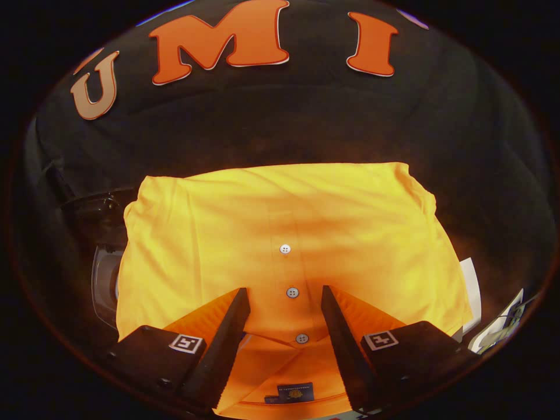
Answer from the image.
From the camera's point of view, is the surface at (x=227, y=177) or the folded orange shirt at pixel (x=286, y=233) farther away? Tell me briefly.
It's the surface at (x=227, y=177).

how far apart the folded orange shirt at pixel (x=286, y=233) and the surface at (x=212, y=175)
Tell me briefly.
Best guess: 125 mm.

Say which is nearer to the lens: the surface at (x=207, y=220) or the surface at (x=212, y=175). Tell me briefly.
Pretty sure it's the surface at (x=207, y=220).

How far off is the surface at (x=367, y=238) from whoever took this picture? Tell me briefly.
150 mm or so.

